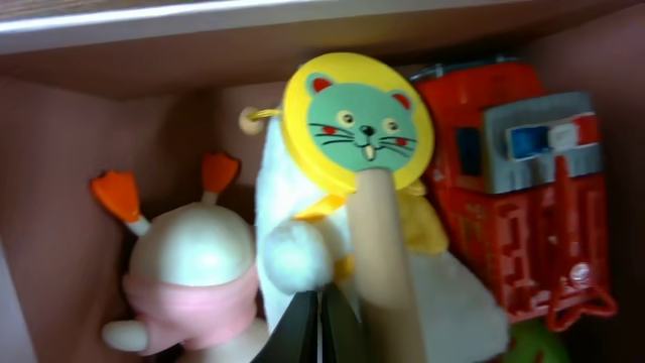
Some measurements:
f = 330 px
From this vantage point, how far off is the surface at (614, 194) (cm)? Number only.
11.4
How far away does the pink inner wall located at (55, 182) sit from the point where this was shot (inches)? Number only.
3.8
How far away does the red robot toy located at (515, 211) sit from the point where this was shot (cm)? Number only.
10.6
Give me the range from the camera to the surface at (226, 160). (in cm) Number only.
15.0
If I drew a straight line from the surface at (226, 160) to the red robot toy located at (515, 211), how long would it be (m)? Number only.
0.117
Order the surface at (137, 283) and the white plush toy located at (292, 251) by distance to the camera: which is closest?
white plush toy located at (292, 251)
